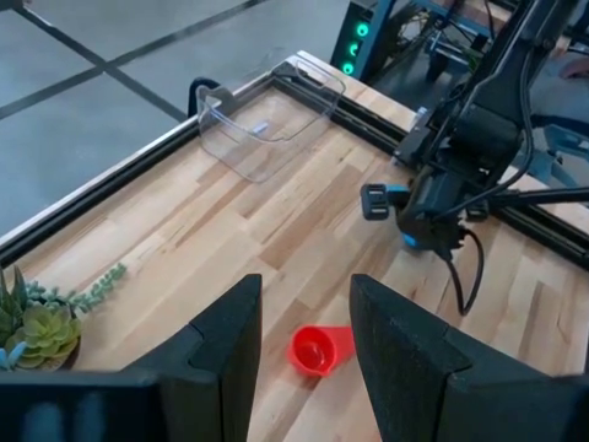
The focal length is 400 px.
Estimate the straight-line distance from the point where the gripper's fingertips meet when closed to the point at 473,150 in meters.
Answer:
0.402

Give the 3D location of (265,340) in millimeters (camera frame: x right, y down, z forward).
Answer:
(-38, 157, 519)

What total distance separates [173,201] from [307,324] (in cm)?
28.0

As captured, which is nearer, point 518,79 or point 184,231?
point 518,79

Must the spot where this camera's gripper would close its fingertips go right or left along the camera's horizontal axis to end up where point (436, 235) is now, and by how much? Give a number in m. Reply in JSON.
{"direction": "right", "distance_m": 0.161}

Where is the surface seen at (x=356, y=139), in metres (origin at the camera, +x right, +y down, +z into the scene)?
(0.126, -0.167, 0.825)

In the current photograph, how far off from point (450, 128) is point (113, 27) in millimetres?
2522

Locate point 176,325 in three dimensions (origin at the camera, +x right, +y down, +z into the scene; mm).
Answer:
(-152, 135, 502)

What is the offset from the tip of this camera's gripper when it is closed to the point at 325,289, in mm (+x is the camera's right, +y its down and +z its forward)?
(41, 81, 479)

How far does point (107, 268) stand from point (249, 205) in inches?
9.32

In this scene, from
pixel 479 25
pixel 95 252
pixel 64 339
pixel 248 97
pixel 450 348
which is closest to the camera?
pixel 450 348

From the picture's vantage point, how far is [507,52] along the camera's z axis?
43.1 centimetres

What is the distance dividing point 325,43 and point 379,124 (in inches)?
89.02

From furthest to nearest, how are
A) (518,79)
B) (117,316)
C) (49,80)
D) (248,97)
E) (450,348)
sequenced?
(49,80) > (248,97) > (117,316) > (518,79) > (450,348)

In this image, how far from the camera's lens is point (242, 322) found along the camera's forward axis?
0.245 feet

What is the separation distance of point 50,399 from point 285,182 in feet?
2.214

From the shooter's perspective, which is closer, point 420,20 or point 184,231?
point 184,231

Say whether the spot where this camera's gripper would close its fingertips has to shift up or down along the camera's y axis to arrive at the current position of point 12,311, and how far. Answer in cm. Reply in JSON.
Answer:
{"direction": "down", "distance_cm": 7.0}

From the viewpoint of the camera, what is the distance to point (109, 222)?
0.568 meters

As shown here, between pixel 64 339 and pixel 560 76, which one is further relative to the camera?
pixel 560 76

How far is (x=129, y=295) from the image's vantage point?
20.13 inches

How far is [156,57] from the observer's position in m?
2.272

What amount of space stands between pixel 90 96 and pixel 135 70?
32.8 cm

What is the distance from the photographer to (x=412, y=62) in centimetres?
268.1

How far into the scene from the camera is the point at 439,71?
8.484 feet

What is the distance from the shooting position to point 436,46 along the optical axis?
2.454m

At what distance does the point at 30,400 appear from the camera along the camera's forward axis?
0.034 meters
